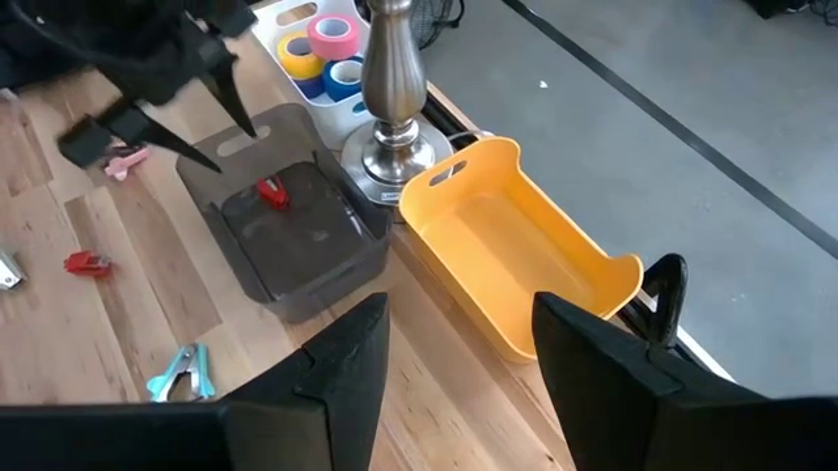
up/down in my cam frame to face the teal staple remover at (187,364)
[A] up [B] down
[B]
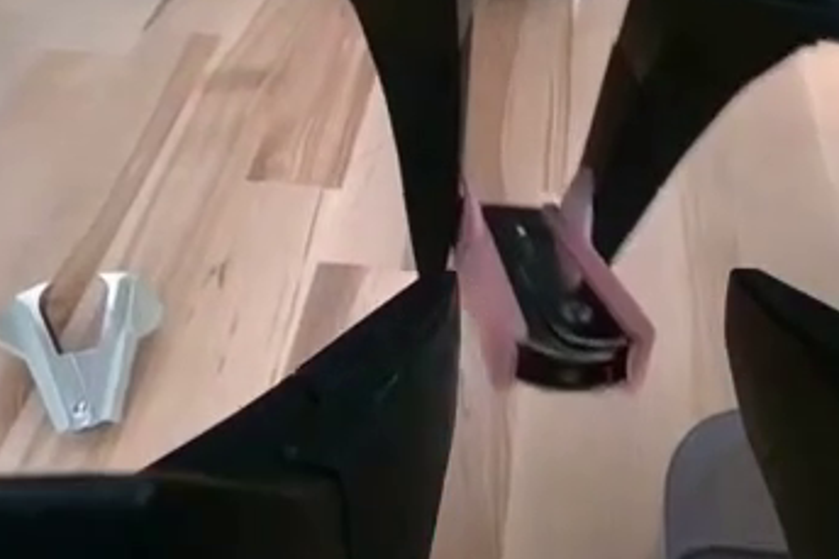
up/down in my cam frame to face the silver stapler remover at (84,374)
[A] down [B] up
[A]
